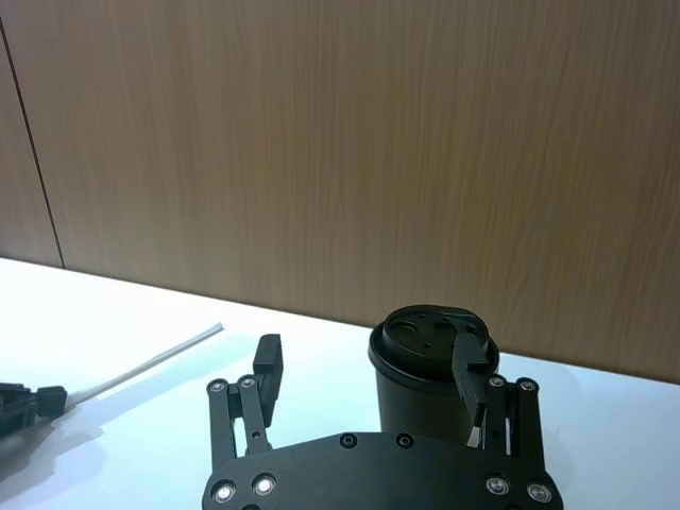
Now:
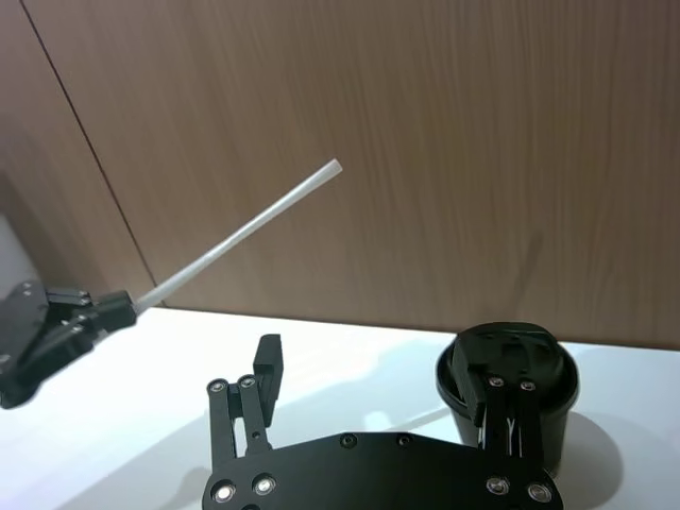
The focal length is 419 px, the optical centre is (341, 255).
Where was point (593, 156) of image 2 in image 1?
[527, 176]
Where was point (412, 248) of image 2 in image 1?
[352, 239]
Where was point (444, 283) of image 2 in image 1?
[376, 278]
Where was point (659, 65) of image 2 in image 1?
[589, 107]
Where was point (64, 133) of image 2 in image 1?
out of view
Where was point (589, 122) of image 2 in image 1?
[528, 145]
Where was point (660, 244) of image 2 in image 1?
[568, 264]
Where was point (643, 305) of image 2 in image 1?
[546, 319]
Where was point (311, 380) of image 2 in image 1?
[228, 357]
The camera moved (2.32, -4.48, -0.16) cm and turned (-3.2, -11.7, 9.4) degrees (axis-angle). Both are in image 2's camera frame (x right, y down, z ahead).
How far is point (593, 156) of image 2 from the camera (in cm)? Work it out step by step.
Same point in image 1: (527, 176)
Lens distortion: small
Without the rotation = (527, 176) rotated by (3.2, 11.7, -9.4) degrees = (624, 99)
Disparity in y = 99 - 156 = -57 px
Pixels from centre = 99 - 255 = -156 px
Depth = (focal length × move down - pixels from centre × move ahead) / disparity = (419 × (-4.48) - (-156) × (-0.16)) / (-57) = (-1877.12 - 24.96) / (-57) = -1902.08 / (-57) = 33.4 cm
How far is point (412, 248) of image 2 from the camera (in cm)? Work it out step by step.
Same point in image 1: (352, 239)
Lens distortion: small
Without the rotation = (352, 239) rotated by (3.2, 11.7, -9.4) degrees = (434, 206)
Disparity in y = 206 - 248 = -42 px
Pixels from centre = 206 - 255 = -49 px
Depth = (focal length × move down - pixels from centre × move ahead) / disparity = (419 × (-4.48) - (-49) × (-0.16)) / (-42) = (-1877.12 - 7.84) / (-42) = -1884.96 / (-42) = 44.9 cm
